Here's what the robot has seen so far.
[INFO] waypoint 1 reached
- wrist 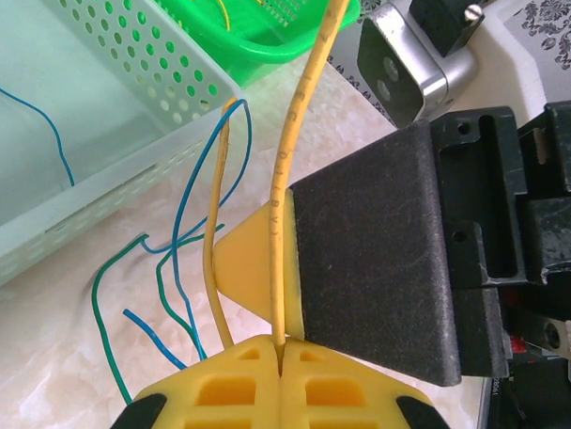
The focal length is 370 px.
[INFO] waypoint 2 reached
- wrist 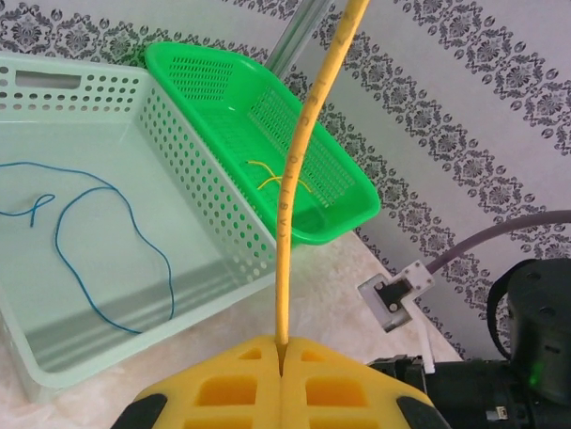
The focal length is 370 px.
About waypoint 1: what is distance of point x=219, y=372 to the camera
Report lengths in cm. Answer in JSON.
{"value_cm": 7.2}
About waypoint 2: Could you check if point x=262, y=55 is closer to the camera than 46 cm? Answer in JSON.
{"value": false}
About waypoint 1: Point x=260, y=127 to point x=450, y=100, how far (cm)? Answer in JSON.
{"value_cm": 26.4}
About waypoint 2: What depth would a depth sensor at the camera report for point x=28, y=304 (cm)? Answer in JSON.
{"value_cm": 30.9}
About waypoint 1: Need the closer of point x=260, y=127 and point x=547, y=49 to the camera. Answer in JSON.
{"value": "point x=260, y=127"}
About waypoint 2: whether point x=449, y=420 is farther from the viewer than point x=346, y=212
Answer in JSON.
{"value": false}
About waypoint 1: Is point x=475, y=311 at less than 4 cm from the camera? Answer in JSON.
{"value": false}
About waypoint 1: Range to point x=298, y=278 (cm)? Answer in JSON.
{"value_cm": 8.9}
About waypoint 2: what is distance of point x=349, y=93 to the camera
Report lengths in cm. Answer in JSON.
{"value_cm": 71.2}
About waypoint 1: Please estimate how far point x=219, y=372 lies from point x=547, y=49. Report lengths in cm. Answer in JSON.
{"value_cm": 56.8}
